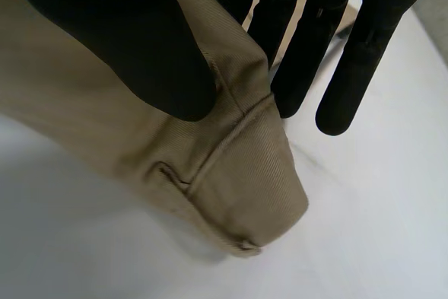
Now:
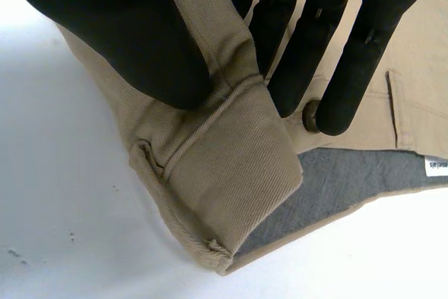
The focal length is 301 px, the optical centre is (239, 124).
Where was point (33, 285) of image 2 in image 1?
out of view
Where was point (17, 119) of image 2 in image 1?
out of view
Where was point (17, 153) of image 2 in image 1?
out of view
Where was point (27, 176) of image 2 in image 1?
out of view
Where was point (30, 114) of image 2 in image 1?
out of view
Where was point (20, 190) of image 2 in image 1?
out of view
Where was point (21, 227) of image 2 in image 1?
out of view
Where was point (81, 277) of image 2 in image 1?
out of view
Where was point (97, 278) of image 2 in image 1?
out of view
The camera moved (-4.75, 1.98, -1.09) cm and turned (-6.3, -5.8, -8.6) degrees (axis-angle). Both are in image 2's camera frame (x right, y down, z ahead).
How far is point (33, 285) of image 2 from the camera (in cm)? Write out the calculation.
Same point in image 1: out of view, so can't triangulate
Depth by eye ≈ 10.0 cm
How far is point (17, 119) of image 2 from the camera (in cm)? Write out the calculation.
Same point in image 1: out of view, so can't triangulate
Depth by eye ≈ 10.7 cm
